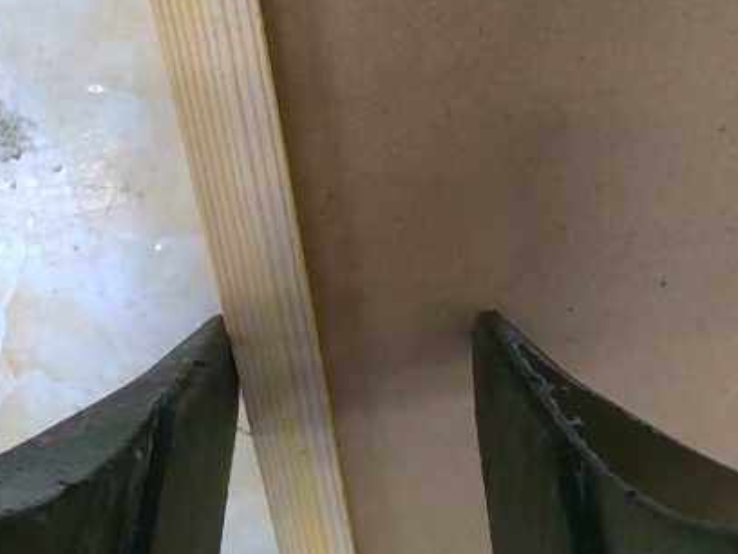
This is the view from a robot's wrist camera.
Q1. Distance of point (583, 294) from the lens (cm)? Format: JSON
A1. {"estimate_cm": 14.9}

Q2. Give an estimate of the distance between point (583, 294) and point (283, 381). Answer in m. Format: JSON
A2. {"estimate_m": 0.059}

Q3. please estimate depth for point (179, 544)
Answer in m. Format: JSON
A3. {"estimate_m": 0.097}

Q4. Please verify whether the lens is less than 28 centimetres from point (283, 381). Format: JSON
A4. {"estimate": true}

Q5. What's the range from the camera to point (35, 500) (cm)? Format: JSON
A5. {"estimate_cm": 6.5}

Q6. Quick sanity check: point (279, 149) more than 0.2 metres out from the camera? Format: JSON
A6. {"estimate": false}

